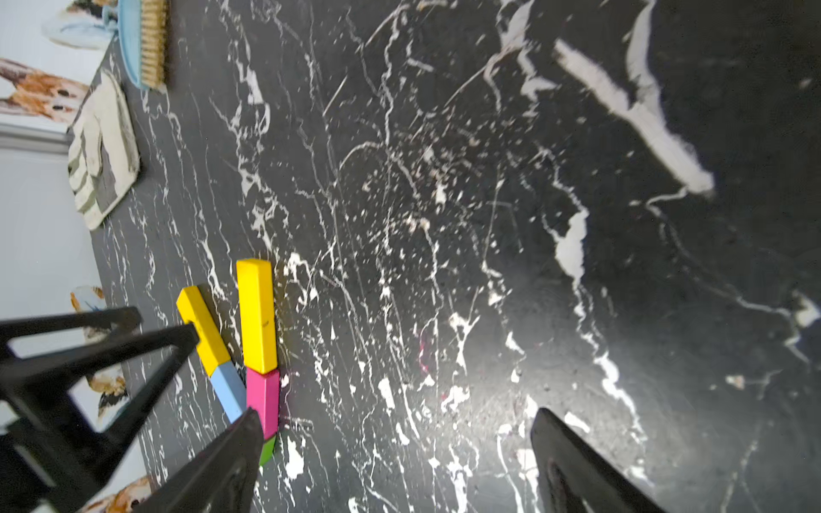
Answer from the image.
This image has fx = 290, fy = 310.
- Q: lateral offset of the short light blue block at (226, 381) from the end effector's fingertips.
A) right 173 mm B) left 173 mm
- B
- How far are you from the yellow stub at (255, 280)? Measure from the fingertips.
A) 190 mm B) 412 mm
- A
- how far away is the short light blue block at (226, 381) from the camera in this shot
A) 2384 mm B) 1177 mm C) 581 mm D) 287 mm
- D
